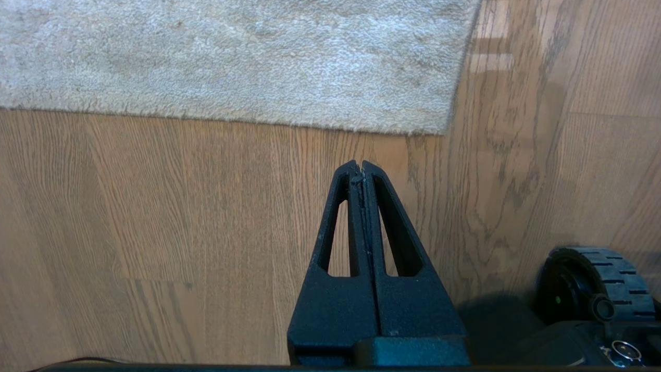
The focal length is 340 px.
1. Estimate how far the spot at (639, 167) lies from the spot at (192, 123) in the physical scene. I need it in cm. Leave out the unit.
61.5
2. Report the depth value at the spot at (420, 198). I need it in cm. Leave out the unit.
49.0
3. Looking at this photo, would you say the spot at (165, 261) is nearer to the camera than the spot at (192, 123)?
Nope
